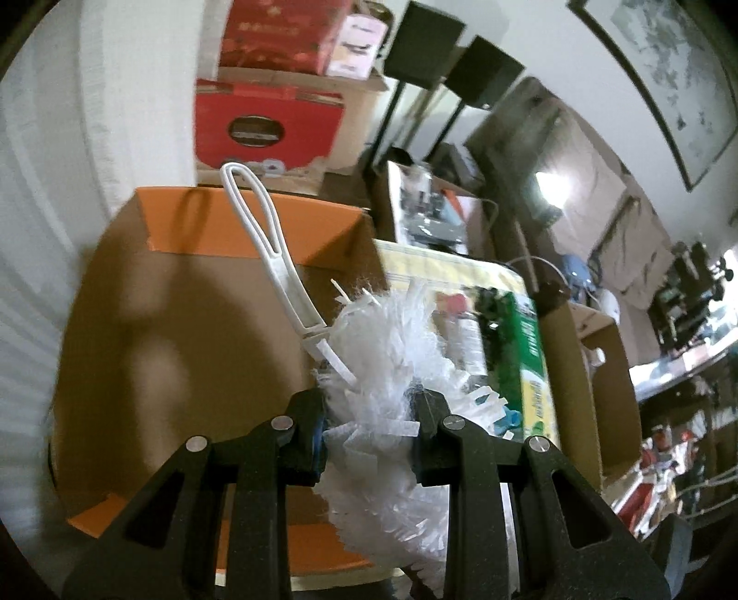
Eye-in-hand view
Operator: Checking: how far is pixel [546, 256] from my camera right now?
Robot: 60.8 cm
Operator: Which has more distance from the camera: pixel [460, 428] or pixel [502, 329]?
Robot: pixel [502, 329]
Operator: Distance from camera: which is greater, pixel [238, 427] or pixel [193, 168]?
Robot: pixel [193, 168]
Operator: Estimate how far pixel [502, 329] lies from pixel [238, 427] in the physical scene.
Robot: 34.5 cm
Operator: what depth is pixel [342, 69] at
Robot: 47.8 cm
Operator: Distance, pixel [460, 428] to pixel [342, 69]?
Robot: 68.0 cm
Operator: Looking at this photo, what's the depth of pixel [267, 149]?
Robot: 50.3 cm
